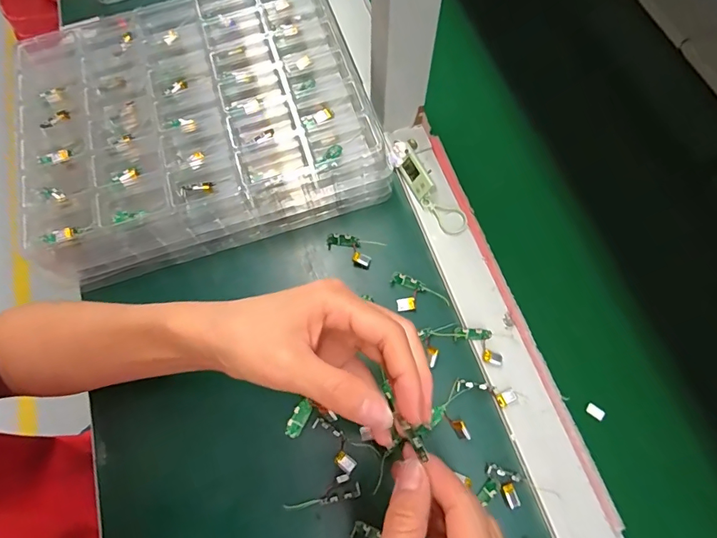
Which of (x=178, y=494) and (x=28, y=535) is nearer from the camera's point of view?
(x=28, y=535)

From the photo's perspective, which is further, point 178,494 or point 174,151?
point 174,151

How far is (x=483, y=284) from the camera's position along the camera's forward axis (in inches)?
14.55

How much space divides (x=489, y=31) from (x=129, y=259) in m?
0.78

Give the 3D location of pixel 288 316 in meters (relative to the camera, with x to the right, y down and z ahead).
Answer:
(-0.037, 0.025, 0.226)

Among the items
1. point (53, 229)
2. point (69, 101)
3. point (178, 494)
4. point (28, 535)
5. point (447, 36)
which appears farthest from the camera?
point (447, 36)

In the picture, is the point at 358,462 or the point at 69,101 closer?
the point at 358,462

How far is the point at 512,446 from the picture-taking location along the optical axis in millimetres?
316

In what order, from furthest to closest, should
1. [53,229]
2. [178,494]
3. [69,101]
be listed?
[69,101]
[53,229]
[178,494]

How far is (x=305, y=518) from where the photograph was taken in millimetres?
309

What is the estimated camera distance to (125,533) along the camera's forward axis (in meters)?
0.31

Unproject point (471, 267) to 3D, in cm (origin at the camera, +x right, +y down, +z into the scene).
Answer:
(9.8, -0.1, 37.6)

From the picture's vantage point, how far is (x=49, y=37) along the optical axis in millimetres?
417

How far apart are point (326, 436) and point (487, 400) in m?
0.12

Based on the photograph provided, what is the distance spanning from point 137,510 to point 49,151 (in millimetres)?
305

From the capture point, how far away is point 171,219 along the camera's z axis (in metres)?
0.35

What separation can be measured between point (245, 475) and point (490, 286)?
24.4cm

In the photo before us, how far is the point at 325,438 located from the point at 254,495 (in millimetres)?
65

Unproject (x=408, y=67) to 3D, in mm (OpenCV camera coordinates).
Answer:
(41, -167, 362)

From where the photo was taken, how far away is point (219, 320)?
23.6cm

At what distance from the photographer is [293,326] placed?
22.2 centimetres

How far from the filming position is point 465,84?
0.92 meters

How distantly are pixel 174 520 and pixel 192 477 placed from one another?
0.03 m
